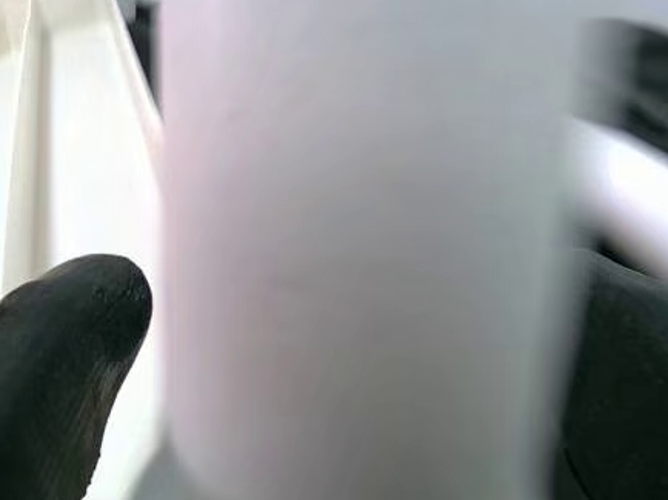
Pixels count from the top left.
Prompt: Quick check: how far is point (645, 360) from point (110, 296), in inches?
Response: about 2.5 in

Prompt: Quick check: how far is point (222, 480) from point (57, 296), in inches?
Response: about 1.2 in

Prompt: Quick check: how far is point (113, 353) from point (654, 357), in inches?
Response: about 2.4 in

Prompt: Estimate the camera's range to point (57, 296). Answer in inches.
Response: about 2.9 in

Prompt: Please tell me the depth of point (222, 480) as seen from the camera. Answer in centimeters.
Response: about 7.4 cm

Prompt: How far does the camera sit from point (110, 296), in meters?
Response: about 0.078 m

